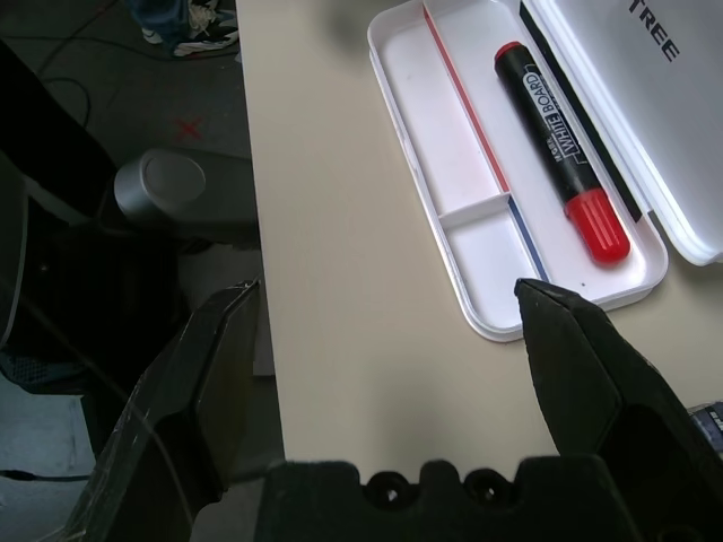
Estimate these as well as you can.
Can the hand, opened 3.5 cm, get around the marker? Reply YES or NO. YES.
Tell me how far into the scene the marker sits, measured from the camera. No need to be exact. Depth: 20 cm.
